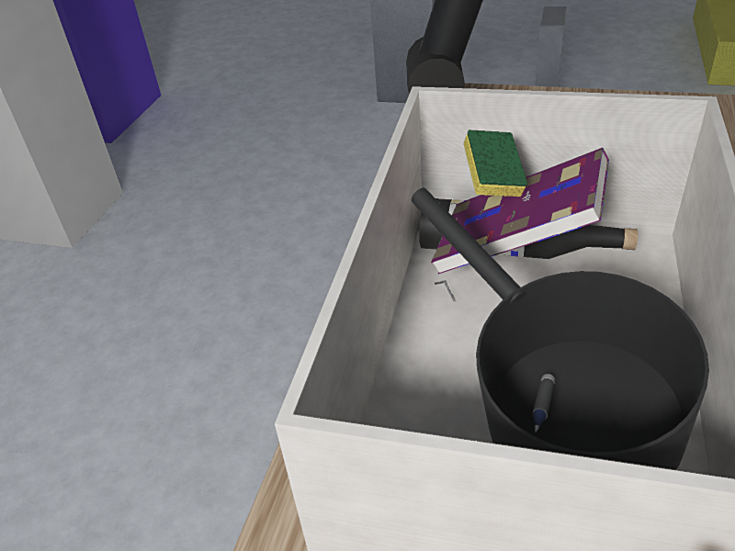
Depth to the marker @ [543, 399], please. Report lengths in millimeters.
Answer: 683
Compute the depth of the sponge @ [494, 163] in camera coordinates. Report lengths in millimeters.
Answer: 871
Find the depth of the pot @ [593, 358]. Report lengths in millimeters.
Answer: 746
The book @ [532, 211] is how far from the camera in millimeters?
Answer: 824
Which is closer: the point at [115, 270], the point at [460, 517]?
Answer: point at [460, 517]
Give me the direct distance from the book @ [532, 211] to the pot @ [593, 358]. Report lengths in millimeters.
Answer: 190
